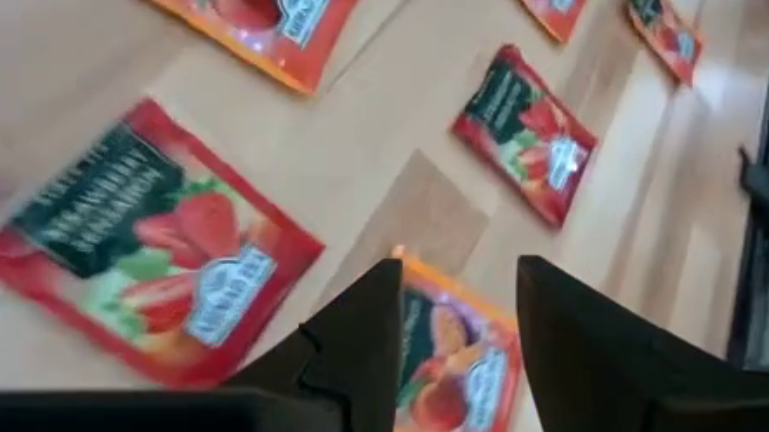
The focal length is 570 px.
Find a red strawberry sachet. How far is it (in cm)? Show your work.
Pixel: (150, 248)
Opposite edges: (59, 175), (253, 341)
Size in pixels = √((253 − 59)² + (341 − 175)²) = 255 px
Physical size ≈ 7.2 cm
Distance from the camera = focal length × physical size ÷ size in pixels = 570 × 7.2 ÷ 255 = 16.1 cm
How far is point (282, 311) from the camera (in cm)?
18.3
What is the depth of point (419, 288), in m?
0.215
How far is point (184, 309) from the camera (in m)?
0.163
